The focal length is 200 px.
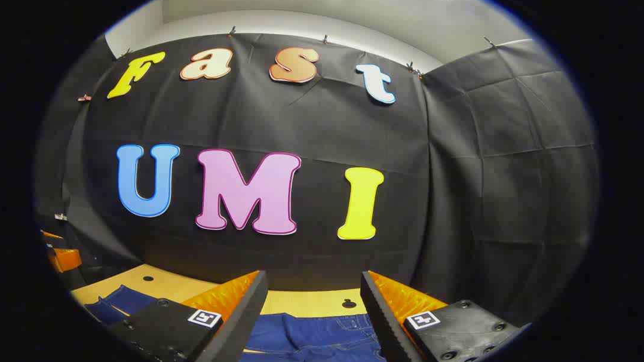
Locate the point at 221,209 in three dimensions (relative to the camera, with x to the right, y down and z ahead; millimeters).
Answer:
(-323, 102, 551)

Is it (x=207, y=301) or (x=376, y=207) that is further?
(x=376, y=207)

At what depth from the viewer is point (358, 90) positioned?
0.72 metres

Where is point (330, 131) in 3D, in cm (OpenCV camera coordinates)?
(3.0, -20.1, 65.7)

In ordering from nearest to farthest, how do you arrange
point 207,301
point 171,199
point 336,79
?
point 207,301, point 171,199, point 336,79

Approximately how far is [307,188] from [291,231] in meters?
0.17

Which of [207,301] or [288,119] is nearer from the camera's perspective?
[207,301]

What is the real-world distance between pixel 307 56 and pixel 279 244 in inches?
34.47

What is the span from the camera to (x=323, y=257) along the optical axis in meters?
0.65

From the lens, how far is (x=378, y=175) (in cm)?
70.4

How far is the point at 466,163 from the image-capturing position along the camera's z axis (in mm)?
679

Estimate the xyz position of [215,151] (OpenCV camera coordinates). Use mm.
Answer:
(-341, -112, 543)

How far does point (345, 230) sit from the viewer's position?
2.172 ft

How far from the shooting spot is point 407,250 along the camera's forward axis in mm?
767

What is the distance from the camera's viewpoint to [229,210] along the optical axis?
553mm

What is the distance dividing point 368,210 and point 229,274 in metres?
0.59

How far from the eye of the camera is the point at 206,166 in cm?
53.4

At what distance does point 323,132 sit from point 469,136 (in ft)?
2.21

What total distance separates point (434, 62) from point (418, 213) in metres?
1.25

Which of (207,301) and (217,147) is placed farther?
(217,147)

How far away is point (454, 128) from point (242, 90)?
3.076ft

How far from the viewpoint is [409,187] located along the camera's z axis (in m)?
0.77

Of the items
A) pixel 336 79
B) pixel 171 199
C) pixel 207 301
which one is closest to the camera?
pixel 207 301
